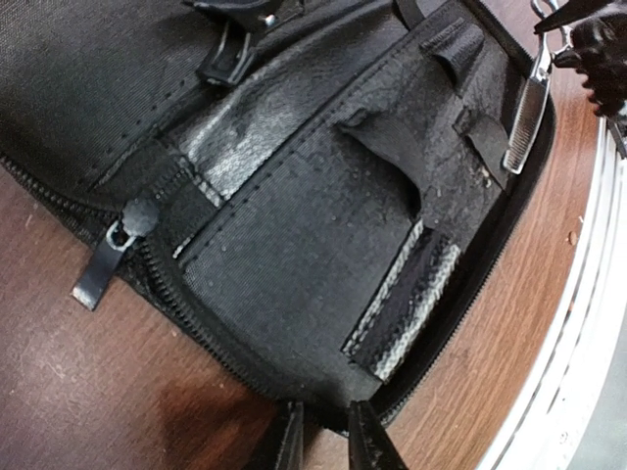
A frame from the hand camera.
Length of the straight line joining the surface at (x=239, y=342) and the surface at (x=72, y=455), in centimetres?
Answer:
7.1 cm.
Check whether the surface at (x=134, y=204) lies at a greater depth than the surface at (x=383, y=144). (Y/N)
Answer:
N.
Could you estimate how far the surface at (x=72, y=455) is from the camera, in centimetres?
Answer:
6.8 cm.
